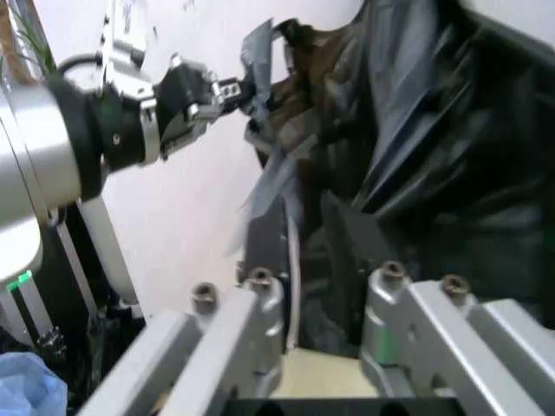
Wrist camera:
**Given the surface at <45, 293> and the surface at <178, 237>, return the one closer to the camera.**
Going with the surface at <178, 237>.

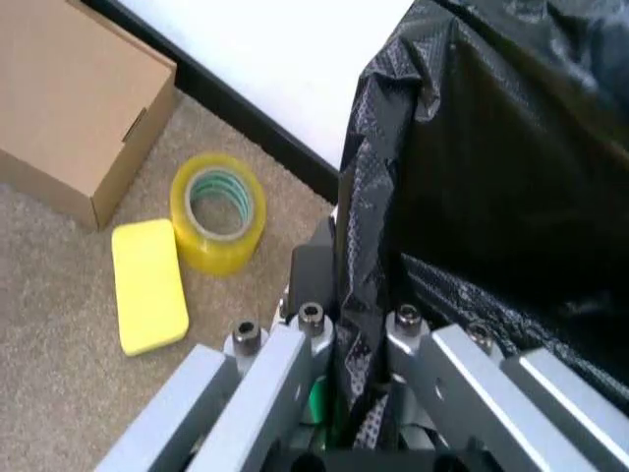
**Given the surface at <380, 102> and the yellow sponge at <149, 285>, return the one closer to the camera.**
Going with the surface at <380, 102>.

